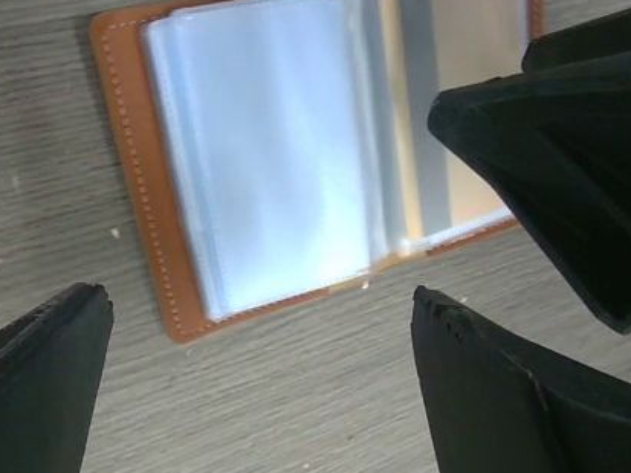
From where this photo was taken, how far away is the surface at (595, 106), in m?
~0.140 m
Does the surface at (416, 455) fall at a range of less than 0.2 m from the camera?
No
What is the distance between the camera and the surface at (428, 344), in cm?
~13.6 cm
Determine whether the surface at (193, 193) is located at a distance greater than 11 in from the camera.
No
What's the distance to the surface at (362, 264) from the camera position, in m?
~0.212 m
